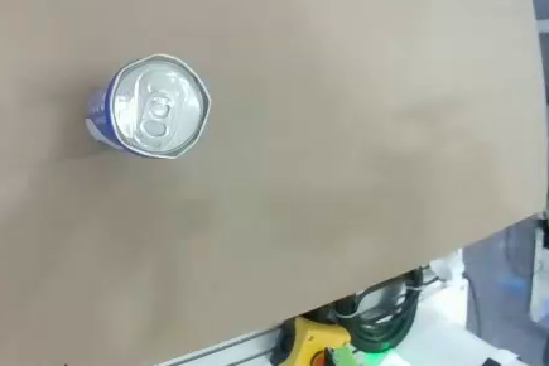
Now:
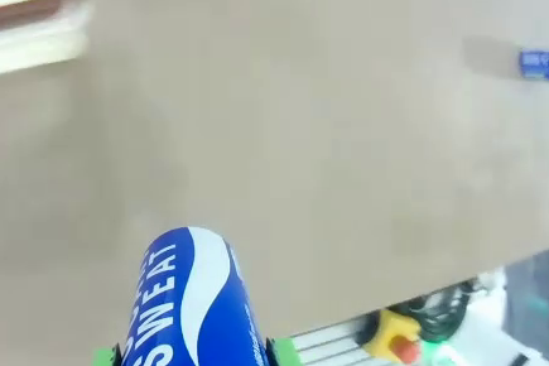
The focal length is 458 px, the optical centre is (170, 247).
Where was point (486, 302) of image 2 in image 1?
[442, 296]
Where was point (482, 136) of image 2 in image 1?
[401, 76]
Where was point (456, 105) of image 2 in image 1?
[354, 35]
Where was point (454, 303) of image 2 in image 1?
[400, 301]
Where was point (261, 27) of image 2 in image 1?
out of view
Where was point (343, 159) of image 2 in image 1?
hidden
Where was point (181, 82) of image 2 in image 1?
out of view
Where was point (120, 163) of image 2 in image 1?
out of view
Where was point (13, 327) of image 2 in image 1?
out of view
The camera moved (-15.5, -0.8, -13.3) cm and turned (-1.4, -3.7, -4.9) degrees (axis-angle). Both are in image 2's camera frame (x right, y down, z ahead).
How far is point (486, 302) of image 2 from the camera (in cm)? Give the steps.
In image 1: (442, 296)
Lens distortion: too large to triangulate
Depth ≈ 74.2 cm
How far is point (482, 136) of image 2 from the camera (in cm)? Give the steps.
In image 1: (401, 76)
Lens distortion: too large to triangulate
Depth ≈ 50.7 cm
